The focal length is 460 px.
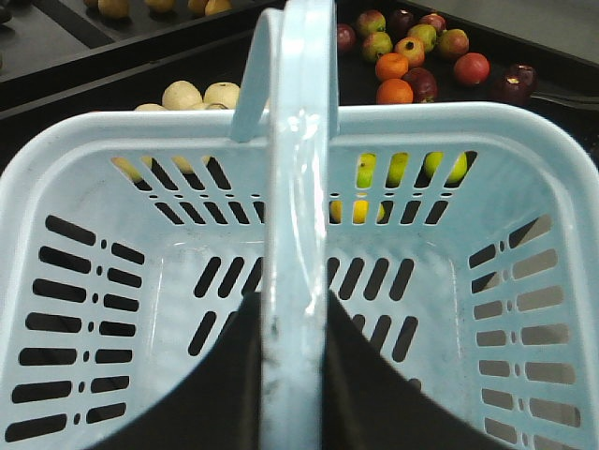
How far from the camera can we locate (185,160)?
0.265 metres

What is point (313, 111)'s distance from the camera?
0.341ft

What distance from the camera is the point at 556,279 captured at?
20.6 cm

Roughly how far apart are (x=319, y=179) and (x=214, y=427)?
0.055 m

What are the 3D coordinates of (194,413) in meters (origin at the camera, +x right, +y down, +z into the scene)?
(-0.014, 0.029, 0.066)

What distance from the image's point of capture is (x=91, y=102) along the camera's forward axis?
836 millimetres

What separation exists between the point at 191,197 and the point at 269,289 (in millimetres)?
215

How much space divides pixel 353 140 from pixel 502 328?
0.140 metres

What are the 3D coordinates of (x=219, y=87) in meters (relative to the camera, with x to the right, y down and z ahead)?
(-0.130, -0.222, 0.860)

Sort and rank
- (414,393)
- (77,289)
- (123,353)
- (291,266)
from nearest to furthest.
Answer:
(414,393)
(291,266)
(77,289)
(123,353)

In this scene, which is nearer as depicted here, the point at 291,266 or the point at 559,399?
the point at 291,266

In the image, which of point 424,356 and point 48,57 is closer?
point 424,356

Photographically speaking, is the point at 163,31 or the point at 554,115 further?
the point at 163,31

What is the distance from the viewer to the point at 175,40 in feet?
3.397

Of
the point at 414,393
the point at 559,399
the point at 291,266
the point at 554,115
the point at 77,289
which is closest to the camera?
the point at 414,393

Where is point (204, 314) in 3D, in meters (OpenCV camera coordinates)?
(-0.061, 0.077, 0.334)

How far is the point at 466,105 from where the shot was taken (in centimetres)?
21.0

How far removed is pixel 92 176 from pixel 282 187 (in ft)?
0.597

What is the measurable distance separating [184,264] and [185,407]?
0.278 meters

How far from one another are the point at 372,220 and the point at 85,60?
78.7 cm

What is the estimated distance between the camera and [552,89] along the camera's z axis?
1.069m

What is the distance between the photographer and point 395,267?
0.331 metres

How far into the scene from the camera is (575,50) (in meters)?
1.138
